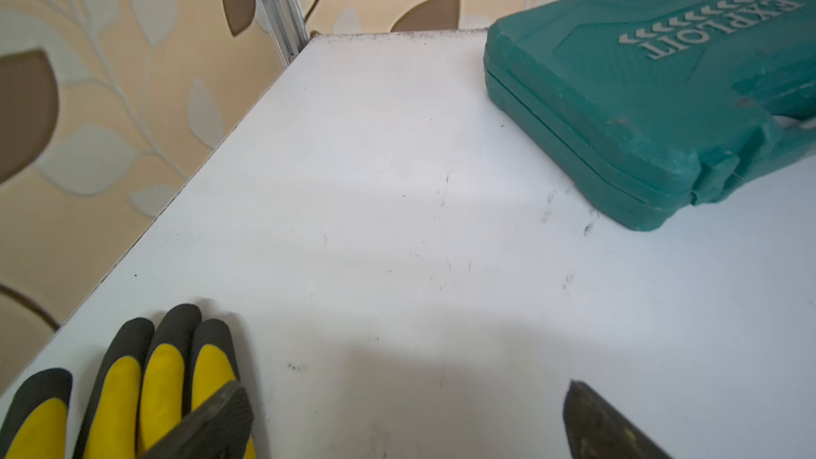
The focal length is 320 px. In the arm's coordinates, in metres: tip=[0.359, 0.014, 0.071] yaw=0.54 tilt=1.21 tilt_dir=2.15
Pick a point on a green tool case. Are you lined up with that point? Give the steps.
Green tool case: pixel (677, 81)
Going straight down, the gripper lands at: (419, 439)
Gap right in the picture: about 0.154 m
Gap up in the picture: about 0.146 m
Picture right, in the arm's axes = (cos(yaw), sin(yaw)) = (cos(0.54), sin(0.54)) = (0.858, 0.514)
Picture up, in the arm's axes = (-sin(yaw), cos(yaw)) = (-0.514, 0.858)
Move = gap right * picture right + gap up * picture up = 0.154 * (0.858, 0.514) + 0.146 * (-0.514, 0.858) = (0.057, 0.204) m
Target = tip + move = (0.359, 0.014) + (0.057, 0.204) = (0.416, 0.218) m
Length of the move = sqrt(0.057^2 + 0.204^2) = 0.212 m
Lined up (within 0.02 m)? 0.212 >= 0.02, so no
